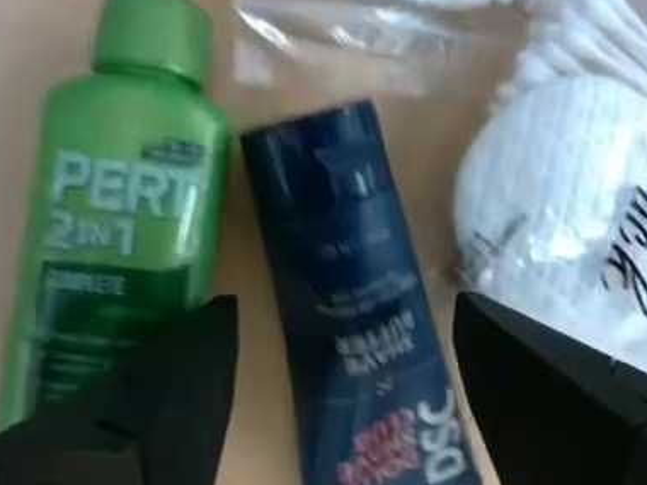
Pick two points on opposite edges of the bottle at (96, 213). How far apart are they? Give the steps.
True span ~ 3.3 cm
Opposite edges: (31, 203), (216, 232)
Apparent span = sqrt((216 - 31)**2 + (232 - 203)**2) = 187 px
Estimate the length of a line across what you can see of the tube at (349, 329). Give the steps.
True span ~ 3.0 cm
Opposite edges: (287, 345), (427, 309)
Apparent span = sqrt((427 - 287)**2 + (345 - 309)**2) = 145 px
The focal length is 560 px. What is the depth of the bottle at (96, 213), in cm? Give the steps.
Depth = focal length * true span / apparent span = 560 * 3.3 / 187 = 9.9 cm
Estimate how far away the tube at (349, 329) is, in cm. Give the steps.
Depth = focal length * true span / apparent span = 560 * 3.0 / 145 = 11.6 cm
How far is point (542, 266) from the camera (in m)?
0.12
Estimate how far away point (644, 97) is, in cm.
12.4
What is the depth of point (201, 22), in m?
0.11
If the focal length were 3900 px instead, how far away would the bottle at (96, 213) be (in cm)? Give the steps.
Depth = focal length * true span / apparent span = 3900 * 3.3 / 187 = 68.8 cm
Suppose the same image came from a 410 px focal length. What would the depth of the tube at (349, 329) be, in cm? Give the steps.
Depth = focal length * true span / apparent span = 410 * 3.0 / 145 = 8.5 cm
